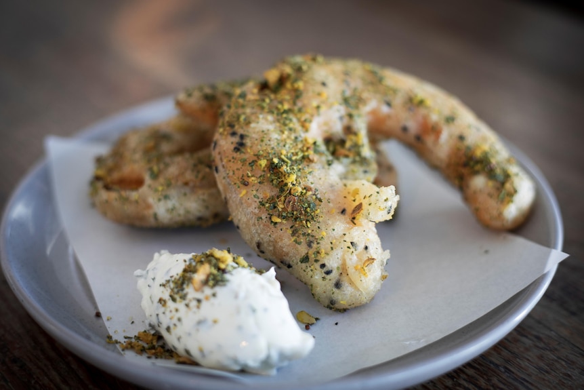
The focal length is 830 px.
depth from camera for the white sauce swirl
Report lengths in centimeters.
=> 24.9 centimeters.
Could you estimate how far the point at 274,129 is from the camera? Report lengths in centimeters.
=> 30.0 centimeters.
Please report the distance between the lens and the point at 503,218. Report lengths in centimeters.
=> 31.5 centimeters.
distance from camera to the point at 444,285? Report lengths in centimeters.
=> 29.8 centimeters.
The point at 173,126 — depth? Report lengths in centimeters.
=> 35.1 centimeters.
